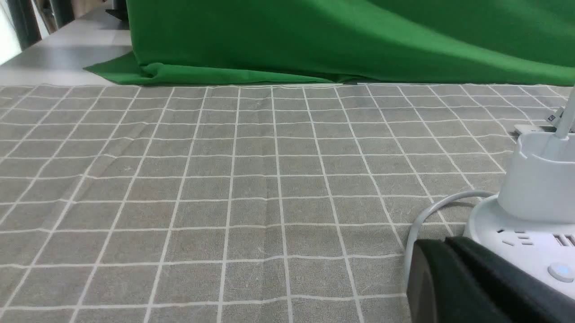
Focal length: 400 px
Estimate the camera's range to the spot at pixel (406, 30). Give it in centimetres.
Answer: Roughly 60.5 centimetres from the viewpoint.
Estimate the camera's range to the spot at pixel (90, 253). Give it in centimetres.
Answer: Roughly 33.5 centimetres from the viewpoint.
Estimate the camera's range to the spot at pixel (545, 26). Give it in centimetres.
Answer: Roughly 62.3 centimetres from the viewpoint.
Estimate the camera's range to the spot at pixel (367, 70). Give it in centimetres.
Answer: Roughly 62.7 centimetres from the viewpoint.
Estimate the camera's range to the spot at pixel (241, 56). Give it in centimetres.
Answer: Roughly 62.1 centimetres from the viewpoint.
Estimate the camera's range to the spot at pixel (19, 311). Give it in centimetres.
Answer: Roughly 28.8 centimetres from the viewpoint.
